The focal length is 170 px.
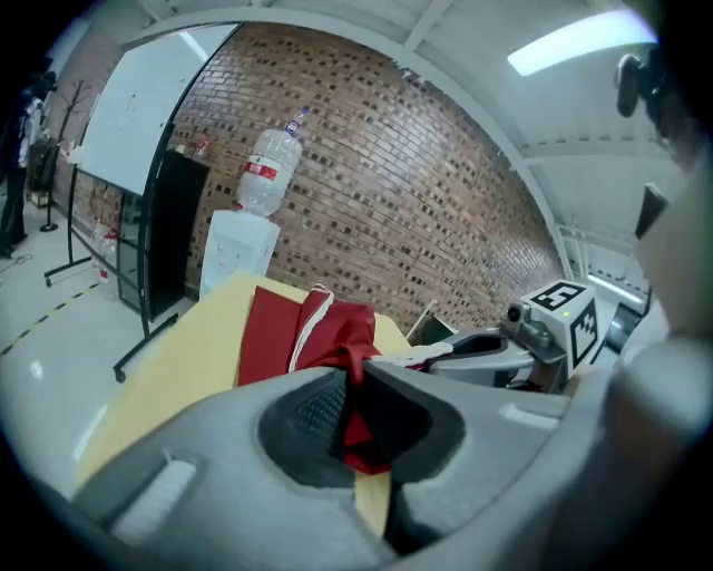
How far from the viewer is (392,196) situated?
115.1 centimetres

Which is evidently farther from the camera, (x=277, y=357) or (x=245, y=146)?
(x=245, y=146)

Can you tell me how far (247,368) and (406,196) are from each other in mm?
1346

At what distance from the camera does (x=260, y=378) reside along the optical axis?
0.703 ft

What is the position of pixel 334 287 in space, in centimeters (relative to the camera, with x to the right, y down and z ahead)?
(-17.6, 3.2, 132.2)

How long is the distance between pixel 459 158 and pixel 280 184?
56.45 inches

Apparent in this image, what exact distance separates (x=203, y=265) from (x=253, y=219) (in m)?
0.375

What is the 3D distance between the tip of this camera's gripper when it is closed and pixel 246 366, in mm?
225

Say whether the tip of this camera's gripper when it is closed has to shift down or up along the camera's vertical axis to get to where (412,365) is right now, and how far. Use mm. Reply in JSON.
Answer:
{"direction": "down", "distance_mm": 24}

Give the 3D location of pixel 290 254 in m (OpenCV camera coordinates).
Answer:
(-0.484, -0.206, 1.166)

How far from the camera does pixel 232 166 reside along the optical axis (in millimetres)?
861

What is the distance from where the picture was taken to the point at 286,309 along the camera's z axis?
1.318 feet

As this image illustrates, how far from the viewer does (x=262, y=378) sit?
0.712ft

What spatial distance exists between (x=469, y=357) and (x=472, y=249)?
5.692ft

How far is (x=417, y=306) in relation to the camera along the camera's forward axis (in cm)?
155.5

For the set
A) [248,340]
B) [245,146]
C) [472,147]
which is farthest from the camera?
[472,147]

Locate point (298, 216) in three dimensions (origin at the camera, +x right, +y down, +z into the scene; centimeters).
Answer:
(-40.6, -45.7, 108.2)

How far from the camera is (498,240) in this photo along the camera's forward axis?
4.897 feet

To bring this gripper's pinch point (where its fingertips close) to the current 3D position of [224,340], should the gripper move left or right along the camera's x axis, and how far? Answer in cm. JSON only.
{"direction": "left", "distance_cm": 24.4}

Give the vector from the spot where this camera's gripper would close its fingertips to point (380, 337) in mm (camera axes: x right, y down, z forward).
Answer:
(68, 123, 419)

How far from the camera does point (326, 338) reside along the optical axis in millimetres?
353

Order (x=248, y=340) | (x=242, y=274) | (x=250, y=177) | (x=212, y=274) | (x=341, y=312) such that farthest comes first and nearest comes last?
(x=212, y=274) > (x=250, y=177) > (x=242, y=274) > (x=341, y=312) > (x=248, y=340)

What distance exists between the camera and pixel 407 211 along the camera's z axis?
121.0cm

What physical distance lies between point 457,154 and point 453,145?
0.081 m

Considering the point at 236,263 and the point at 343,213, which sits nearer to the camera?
the point at 236,263

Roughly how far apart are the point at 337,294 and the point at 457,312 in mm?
1358

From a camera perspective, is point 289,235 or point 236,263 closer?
point 236,263
